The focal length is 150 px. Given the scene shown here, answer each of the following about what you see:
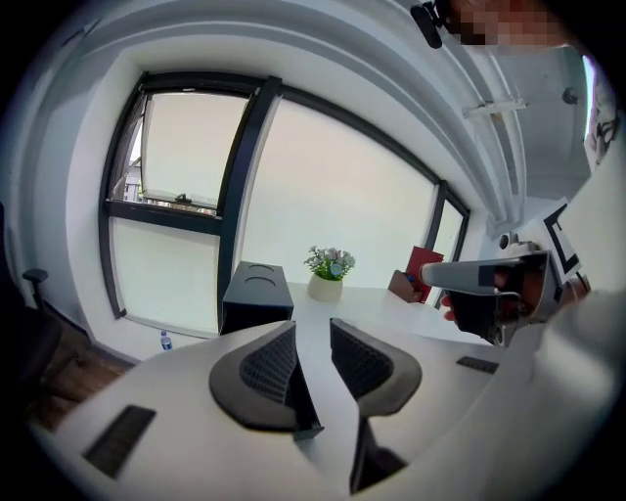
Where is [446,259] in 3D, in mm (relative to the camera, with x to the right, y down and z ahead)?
(1715, 133, 1556)

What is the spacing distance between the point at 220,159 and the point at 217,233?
46.5 cm

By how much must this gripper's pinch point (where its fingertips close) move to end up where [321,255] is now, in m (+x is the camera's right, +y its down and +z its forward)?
(0.013, -0.032, 0.384)

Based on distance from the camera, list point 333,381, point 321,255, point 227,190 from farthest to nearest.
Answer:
point 227,190
point 321,255
point 333,381

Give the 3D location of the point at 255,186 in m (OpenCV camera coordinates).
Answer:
(-0.324, -0.346, 0.739)

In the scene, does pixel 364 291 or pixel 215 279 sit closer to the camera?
pixel 364 291

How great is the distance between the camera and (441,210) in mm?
1182

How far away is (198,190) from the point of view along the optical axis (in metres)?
0.77

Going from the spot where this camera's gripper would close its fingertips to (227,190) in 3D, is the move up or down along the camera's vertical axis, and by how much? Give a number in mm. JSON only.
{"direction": "up", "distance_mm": 338}

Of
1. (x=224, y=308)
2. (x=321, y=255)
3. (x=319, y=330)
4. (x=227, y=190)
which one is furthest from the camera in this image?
(x=227, y=190)

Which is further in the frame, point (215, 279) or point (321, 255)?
point (215, 279)

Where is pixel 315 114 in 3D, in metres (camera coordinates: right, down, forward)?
(0.002, -0.835, 0.727)

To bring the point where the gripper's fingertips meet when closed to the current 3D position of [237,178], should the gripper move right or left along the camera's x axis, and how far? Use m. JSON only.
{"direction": "left", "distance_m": 0.379}

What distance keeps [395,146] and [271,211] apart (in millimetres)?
1018

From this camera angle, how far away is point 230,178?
60.5cm

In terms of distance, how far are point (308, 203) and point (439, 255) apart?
2.508 ft

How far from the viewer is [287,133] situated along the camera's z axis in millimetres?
712

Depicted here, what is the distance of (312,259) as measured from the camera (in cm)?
49.4

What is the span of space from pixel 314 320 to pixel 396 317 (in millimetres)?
319

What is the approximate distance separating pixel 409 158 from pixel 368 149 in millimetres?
390

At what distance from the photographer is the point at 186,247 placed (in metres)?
0.69

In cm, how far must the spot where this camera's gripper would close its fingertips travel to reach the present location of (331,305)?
38.8

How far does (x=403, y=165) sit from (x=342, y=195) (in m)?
0.65

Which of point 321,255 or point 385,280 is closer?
point 321,255

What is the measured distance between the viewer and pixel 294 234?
34.55 inches

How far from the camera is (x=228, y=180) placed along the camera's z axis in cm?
61.4

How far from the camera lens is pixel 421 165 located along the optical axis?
1.01 metres
